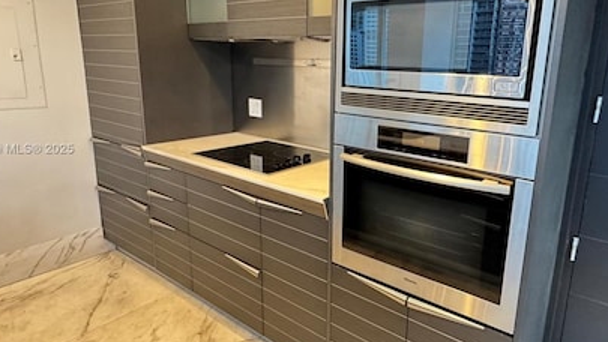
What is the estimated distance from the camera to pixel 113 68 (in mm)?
2705

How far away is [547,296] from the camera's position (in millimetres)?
1623

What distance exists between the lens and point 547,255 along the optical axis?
4.74ft

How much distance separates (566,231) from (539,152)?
0.77m

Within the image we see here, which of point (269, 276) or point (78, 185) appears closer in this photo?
point (269, 276)

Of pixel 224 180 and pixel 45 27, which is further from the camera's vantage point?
pixel 45 27

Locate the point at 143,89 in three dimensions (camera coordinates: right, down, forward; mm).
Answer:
(-931, -492, 2548)

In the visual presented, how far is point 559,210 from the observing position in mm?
1492

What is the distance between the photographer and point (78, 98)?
2994 millimetres

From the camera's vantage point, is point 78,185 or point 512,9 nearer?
point 512,9

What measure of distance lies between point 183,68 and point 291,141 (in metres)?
0.83

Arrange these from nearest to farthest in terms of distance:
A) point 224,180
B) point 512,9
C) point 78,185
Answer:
point 512,9 < point 224,180 < point 78,185

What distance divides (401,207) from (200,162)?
1250 mm

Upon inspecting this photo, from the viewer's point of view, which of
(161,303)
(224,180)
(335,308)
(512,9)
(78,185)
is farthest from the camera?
(78,185)

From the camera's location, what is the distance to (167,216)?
263 cm

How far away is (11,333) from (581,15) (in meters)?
3.09

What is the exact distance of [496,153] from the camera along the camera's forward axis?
112cm

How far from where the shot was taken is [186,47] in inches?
106

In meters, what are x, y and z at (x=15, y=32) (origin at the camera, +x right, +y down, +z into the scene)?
(-1.70, -0.84, 2.67)

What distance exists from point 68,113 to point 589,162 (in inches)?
122

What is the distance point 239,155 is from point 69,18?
4.98 feet

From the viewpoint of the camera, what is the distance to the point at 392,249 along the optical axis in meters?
1.48

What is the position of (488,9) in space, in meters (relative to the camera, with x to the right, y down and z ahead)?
(0.52, -0.46, 1.06)
